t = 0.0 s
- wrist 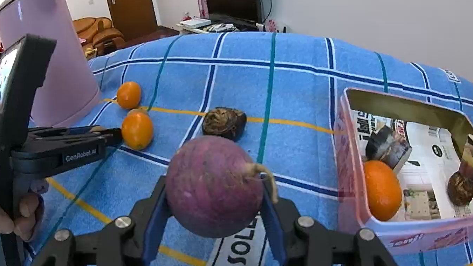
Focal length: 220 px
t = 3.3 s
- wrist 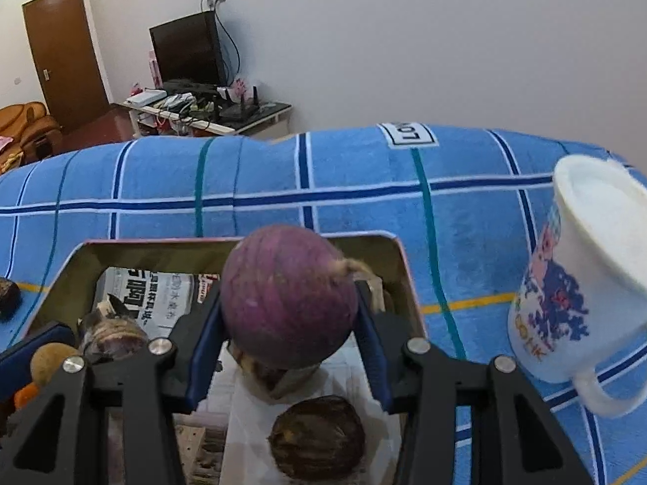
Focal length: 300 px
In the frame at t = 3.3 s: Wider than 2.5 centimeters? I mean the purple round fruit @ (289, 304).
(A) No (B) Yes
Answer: B
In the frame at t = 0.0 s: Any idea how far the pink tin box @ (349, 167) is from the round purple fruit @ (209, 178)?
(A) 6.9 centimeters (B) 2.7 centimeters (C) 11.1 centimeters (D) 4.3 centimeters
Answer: C
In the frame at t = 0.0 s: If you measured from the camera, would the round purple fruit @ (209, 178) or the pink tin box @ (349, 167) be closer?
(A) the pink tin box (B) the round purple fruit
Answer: B
